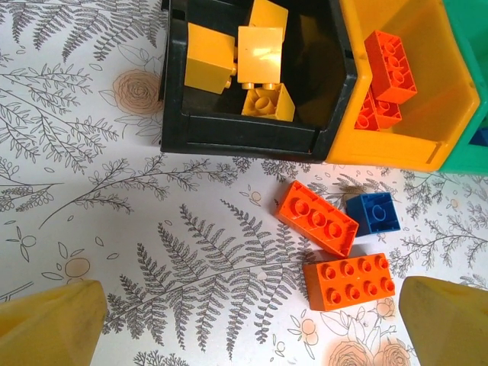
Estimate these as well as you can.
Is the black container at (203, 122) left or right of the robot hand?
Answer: Left, no doubt.
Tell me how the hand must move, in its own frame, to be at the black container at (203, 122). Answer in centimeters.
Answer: The hand-frame displacement from the fingertips to the black container at (203, 122) is 2.8 cm to the left, 2.6 cm up and 11.2 cm forward.
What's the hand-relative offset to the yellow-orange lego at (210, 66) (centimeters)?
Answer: 2.8 cm to the left, 5.4 cm up and 16.1 cm forward in the hand's frame.
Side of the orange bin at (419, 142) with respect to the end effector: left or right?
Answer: The orange bin at (419, 142)? right.
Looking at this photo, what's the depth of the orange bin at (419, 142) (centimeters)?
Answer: It's roughly 24.6 cm from the lens.
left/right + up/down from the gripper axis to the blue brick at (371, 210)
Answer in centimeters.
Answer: The alignment correction needed for the blue brick at (371, 210) in the gripper's own frame is 9.7 cm to the right and 4.9 cm down.
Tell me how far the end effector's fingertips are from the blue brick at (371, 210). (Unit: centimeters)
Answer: Around 17.1 cm, I'd say.
